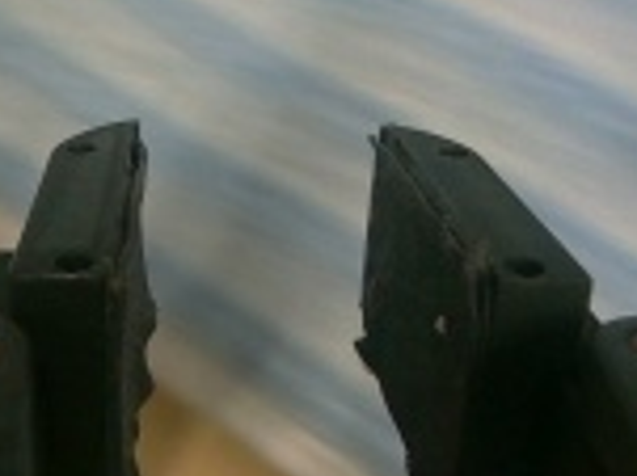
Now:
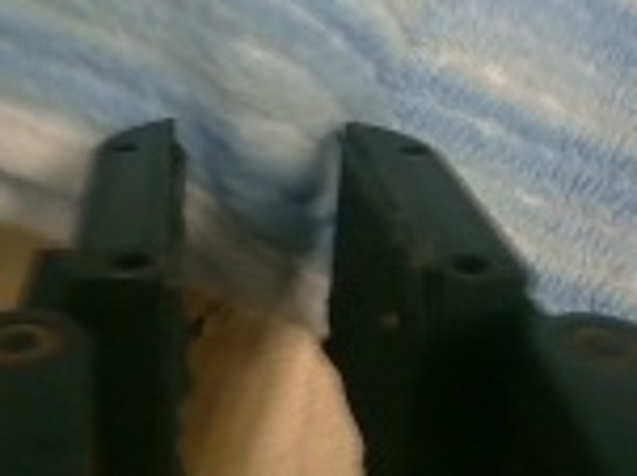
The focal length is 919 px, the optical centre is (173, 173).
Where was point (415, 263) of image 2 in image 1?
on the gripper
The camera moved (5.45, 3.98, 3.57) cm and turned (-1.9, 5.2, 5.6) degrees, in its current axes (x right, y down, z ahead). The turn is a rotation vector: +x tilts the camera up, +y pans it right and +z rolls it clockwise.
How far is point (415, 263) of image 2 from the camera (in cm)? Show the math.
Match in image 1: it moves with the camera, so can't triangulate
Depth by eye ≈ 7.9 cm
